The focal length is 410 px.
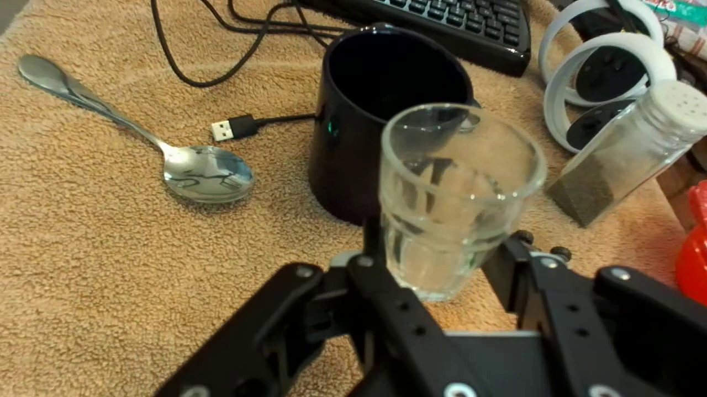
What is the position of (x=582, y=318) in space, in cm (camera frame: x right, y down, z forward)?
(5.2, 2.7, 9.3)

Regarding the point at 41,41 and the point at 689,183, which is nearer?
the point at 41,41

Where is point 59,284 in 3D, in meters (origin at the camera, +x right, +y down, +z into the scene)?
(-0.155, 0.044, 0.211)

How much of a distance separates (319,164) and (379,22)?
201 mm

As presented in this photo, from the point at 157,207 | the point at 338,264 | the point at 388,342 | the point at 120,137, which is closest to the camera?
the point at 388,342

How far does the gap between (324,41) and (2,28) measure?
9.87 inches

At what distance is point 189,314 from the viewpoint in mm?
215

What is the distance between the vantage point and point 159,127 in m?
0.28

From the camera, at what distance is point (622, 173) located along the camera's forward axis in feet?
0.85

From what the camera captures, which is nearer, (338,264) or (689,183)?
(338,264)

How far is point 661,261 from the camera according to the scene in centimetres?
29.8

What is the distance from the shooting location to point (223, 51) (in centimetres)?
33.1

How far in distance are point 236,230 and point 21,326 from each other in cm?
11.1

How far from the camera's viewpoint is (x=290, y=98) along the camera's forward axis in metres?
0.32

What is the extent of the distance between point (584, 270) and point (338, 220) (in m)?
0.18

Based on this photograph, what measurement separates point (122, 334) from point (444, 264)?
0.549 feet

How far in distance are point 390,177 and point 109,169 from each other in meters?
0.21

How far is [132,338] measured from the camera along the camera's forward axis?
0.667 feet

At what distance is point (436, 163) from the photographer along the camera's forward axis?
0.502 ft

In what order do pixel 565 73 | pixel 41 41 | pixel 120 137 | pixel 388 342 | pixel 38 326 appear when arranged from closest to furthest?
pixel 388 342 < pixel 38 326 < pixel 120 137 < pixel 41 41 < pixel 565 73

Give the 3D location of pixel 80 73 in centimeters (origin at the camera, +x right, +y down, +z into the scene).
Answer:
(-19.8, -9.1, 29.1)

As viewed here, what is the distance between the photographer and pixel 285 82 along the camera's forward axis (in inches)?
12.59

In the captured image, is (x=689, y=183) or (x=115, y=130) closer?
(x=115, y=130)
